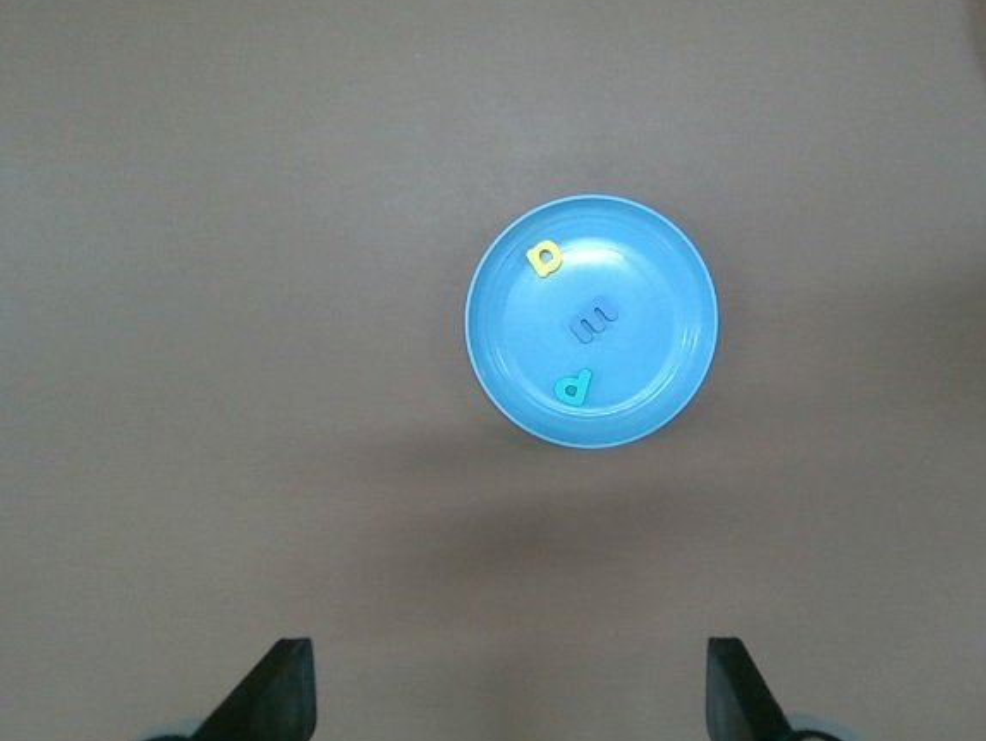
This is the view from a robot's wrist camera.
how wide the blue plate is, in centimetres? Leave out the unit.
19.6
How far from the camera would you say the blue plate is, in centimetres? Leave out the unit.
53.2
